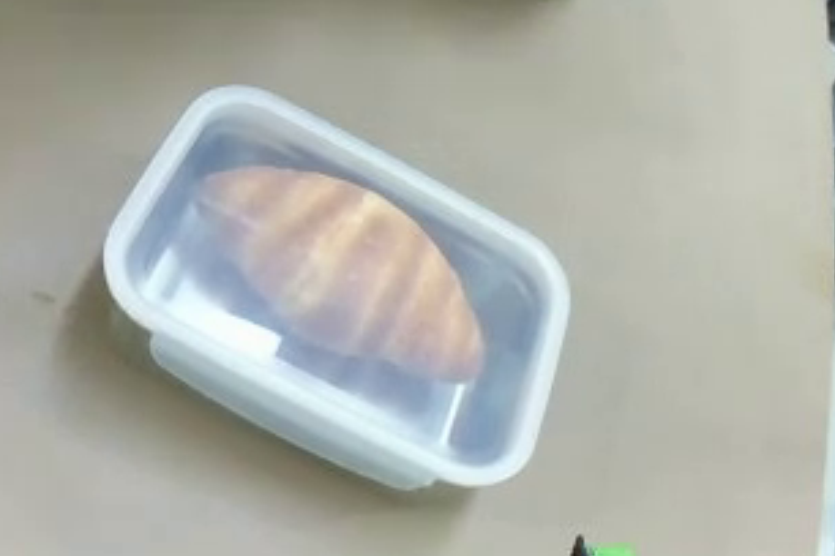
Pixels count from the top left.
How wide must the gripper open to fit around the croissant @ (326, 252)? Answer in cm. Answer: I'd put it at 7 cm.
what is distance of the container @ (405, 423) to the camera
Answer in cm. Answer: It's about 41 cm away.
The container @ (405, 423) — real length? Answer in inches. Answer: It's about 8 in long.
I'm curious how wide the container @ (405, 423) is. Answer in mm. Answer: Around 132 mm, I'd say.
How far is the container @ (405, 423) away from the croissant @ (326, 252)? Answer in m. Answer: Estimated: 0.08 m.
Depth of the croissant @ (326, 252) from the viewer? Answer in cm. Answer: Roughly 42 cm from the viewpoint.
